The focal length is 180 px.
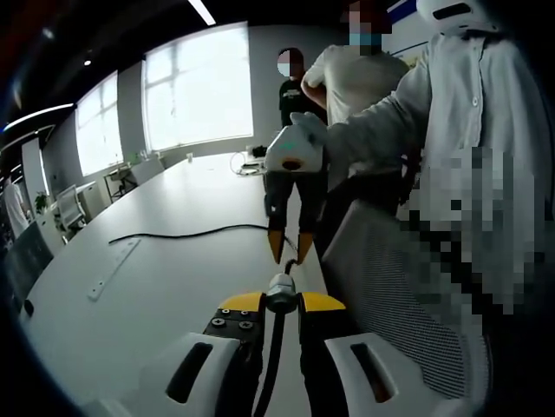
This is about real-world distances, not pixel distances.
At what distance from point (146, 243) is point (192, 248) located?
0.19 meters

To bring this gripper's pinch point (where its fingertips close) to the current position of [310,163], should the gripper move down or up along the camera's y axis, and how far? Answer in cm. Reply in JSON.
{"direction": "up", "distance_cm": 11.6}

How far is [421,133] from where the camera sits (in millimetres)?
284

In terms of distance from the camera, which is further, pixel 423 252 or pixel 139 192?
pixel 139 192

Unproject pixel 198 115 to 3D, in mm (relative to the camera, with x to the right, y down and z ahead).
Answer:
(-1127, -1295, 2082)

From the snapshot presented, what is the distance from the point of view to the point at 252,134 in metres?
2.22

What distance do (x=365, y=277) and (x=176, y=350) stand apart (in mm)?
296

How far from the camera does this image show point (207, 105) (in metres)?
2.04

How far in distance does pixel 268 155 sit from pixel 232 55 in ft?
8.45

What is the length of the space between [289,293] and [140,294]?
1.328ft

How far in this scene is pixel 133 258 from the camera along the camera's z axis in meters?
0.40

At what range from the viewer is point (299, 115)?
212mm

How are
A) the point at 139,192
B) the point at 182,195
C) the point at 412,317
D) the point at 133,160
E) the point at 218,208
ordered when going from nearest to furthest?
the point at 412,317 < the point at 218,208 < the point at 182,195 < the point at 139,192 < the point at 133,160

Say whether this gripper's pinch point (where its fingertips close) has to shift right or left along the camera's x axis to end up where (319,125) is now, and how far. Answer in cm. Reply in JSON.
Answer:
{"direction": "right", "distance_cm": 4.5}

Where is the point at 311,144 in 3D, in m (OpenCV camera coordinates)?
(0.038, -0.080, 0.213)

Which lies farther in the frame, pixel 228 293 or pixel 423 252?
pixel 228 293

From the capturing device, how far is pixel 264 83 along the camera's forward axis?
191.2 cm

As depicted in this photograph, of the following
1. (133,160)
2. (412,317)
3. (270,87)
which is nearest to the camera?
(412,317)

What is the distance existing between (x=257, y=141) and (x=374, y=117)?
6.922 feet

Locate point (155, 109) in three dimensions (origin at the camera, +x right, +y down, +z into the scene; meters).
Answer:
(-1.885, -1.521, 1.973)

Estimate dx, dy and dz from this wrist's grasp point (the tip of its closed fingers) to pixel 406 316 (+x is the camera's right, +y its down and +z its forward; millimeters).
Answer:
(169, 88, 60)

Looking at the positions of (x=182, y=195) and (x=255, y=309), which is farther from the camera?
(x=182, y=195)

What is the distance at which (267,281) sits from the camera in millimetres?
361

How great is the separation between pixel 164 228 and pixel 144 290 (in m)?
0.29

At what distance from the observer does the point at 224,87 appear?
76.34 inches

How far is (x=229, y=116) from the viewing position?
6.962 feet

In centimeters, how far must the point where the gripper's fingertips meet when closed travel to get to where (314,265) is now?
29.0
